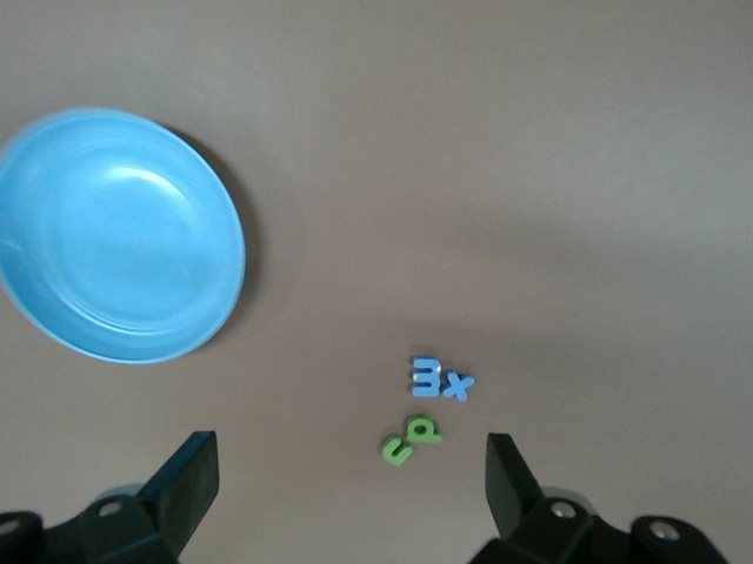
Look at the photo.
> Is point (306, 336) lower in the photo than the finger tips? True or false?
false
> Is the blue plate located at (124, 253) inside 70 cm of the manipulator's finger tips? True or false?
true
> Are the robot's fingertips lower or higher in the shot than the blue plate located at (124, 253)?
lower
